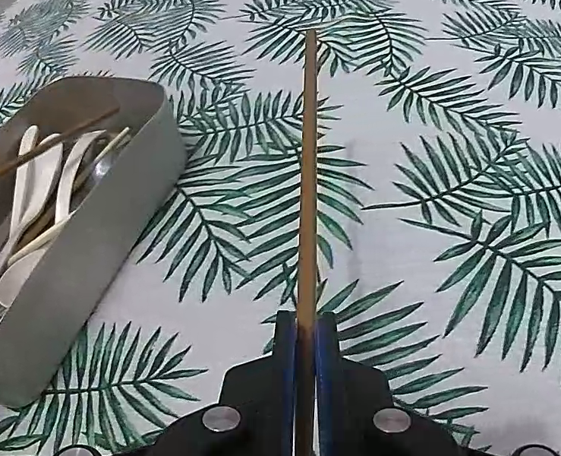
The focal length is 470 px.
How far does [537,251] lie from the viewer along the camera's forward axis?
0.230 meters

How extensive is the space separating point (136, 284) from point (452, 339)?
0.557ft

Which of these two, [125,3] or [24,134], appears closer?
[24,134]

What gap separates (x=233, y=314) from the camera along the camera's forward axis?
23.4 cm

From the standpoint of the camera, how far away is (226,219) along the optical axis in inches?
10.72

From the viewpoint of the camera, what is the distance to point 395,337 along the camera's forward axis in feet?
0.701

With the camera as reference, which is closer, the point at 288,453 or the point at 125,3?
the point at 288,453

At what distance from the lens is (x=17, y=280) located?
239 mm

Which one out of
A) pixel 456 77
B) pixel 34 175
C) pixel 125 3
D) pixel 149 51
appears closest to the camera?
pixel 34 175

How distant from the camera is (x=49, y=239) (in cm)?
26.0

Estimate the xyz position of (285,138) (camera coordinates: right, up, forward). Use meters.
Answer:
(0.003, 0.060, 0.312)

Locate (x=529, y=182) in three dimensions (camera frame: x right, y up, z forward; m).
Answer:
(0.155, 0.028, 0.261)

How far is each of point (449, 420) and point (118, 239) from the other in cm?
19.5

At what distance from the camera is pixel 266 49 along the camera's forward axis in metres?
0.394

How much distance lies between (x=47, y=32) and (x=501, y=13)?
54.4 cm

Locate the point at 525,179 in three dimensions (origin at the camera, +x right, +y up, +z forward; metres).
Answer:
(0.153, 0.029, 0.263)

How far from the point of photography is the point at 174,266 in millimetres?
257

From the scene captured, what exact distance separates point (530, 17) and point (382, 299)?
362 mm

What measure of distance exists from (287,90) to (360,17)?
135mm

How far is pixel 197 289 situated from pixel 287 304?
50mm

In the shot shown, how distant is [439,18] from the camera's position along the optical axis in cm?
40.0

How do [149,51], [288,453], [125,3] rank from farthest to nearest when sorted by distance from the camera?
[125,3], [149,51], [288,453]

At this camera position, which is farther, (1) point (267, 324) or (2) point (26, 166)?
(2) point (26, 166)
